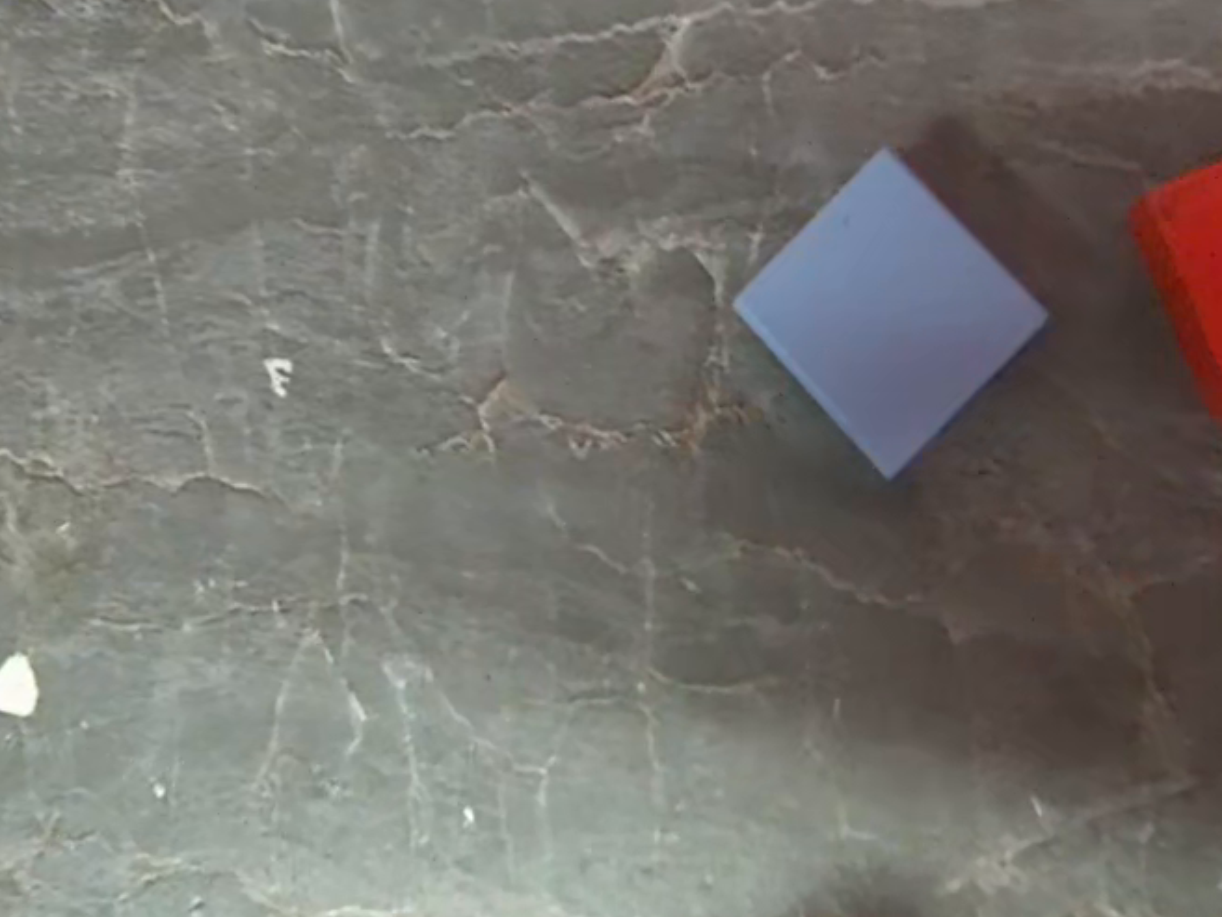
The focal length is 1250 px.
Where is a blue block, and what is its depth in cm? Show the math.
Position in the image: (888, 313)
Edge pixels: (803, 229), (972, 397)
Apparent span = sqrt((972 - 803)**2 + (397 - 229)**2) = 238 px
Real span ~ 3.0 cm
Depth = focal length * real span / apparent span = 1250 * 3.0 / 238 = 15.8 cm
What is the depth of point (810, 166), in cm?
18.2
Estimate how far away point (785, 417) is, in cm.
17.8
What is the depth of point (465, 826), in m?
0.177
